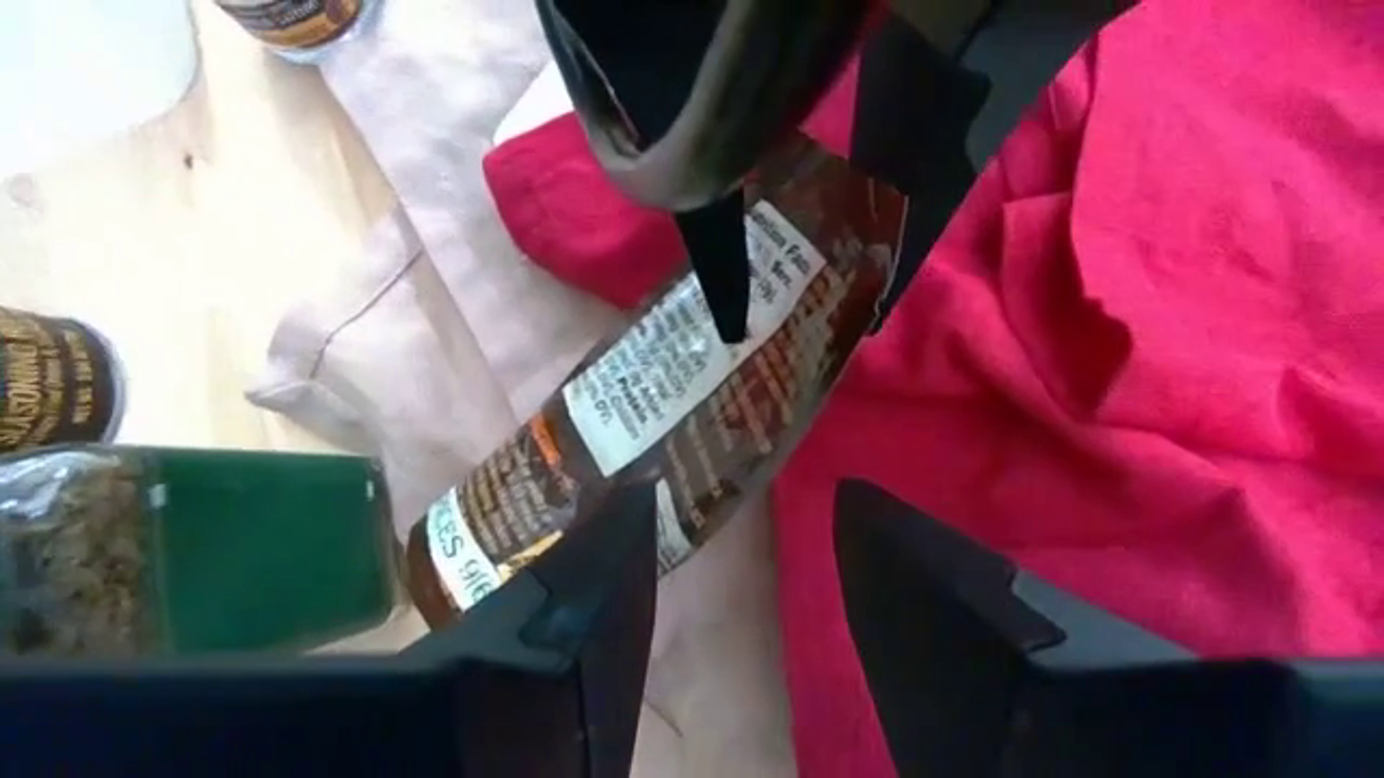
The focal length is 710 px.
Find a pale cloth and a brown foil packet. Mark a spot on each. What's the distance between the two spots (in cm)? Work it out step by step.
Pale cloth: pixel (424, 353), depth ≈ 18.2 cm
Brown foil packet: pixel (680, 411), depth ≈ 12.7 cm
Difference in the image plane ≈ 6.9 cm
Depth difference = 18.2 - 12.7 = 5.5 cm
Straight-line distance = √(difference in the image plane² + depth difference²) = √(6.9² + 5.5²) = 8.8 cm
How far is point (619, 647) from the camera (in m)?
0.072
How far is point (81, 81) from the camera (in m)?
0.215
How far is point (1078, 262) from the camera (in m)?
0.126
